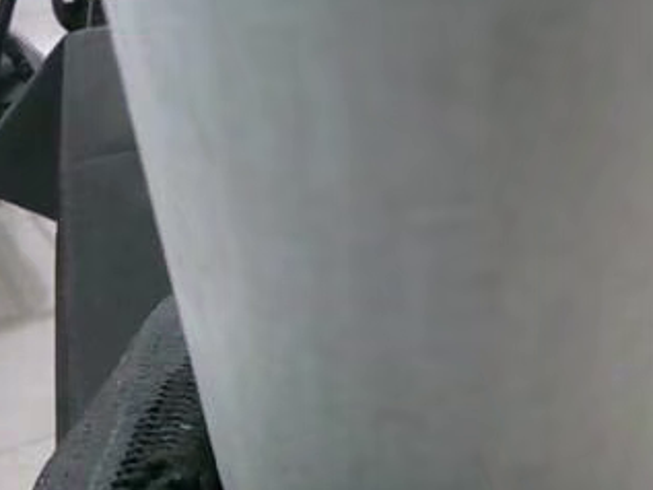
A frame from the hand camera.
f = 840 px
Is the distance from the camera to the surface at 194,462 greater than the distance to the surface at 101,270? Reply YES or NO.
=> NO
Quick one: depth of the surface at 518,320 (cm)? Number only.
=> 5.2
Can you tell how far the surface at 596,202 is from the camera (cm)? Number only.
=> 4.9
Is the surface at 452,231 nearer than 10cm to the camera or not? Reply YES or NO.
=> YES
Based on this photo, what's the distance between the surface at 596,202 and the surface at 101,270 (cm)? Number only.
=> 25.5
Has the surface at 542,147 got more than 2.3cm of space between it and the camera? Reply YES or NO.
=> YES
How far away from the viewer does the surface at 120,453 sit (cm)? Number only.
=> 6.4
